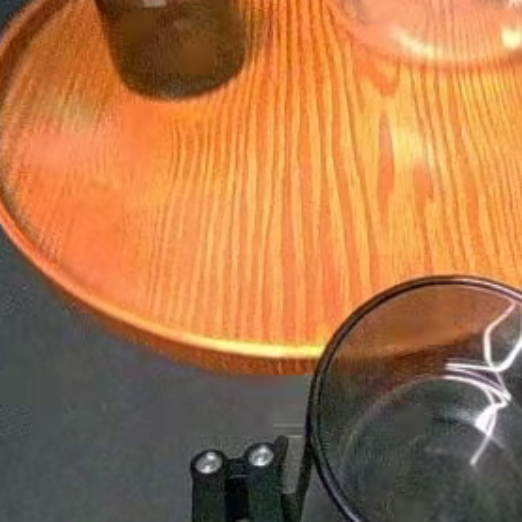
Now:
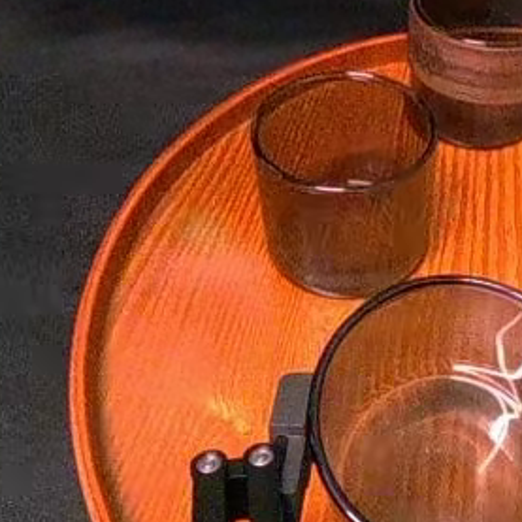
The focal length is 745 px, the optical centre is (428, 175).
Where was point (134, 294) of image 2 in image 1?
[15, 118]
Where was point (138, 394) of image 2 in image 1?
[32, 177]
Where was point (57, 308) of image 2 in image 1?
out of view
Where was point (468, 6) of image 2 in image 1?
out of view
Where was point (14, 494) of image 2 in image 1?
out of view
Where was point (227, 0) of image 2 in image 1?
out of view
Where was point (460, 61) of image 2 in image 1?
out of view
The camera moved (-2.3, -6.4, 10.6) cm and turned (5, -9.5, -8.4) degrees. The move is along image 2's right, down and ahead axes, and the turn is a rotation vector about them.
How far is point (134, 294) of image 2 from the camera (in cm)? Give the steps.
Same point in image 1: (15, 118)
Lens distortion: small
Without the rotation = (15, 118) rotated by (-5, 9.5, 8.4) degrees = (173, 138)
Disparity in y = 138 - 294 = -156 px
Pixels from centre = 138 - 175 = -37 px
Depth = (focal length * move down - pixels from centre * move ahead) / disparity = (745 * (-6.4) - (-37) * 10.6) / (-156) = (-4768 - (-392.2)) / (-156) = -4375.8 / (-156) = 28.1 cm
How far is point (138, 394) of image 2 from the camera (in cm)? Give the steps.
Same point in image 1: (32, 177)
Lens distortion: small
Without the rotation = (32, 177) rotated by (-5, 9.5, 8.4) degrees = (177, 194)
Disparity in y = 194 - 394 = -200 px
Pixels from centre = 194 - 175 = 19 px
Depth = (focal length * move down - pixels from centre * move ahead) / disparity = (745 * (-6.4) - 19 * 10.6) / (-200) = (-4768 - 201.4) / (-200) = -4969.4 / (-200) = 24.8 cm
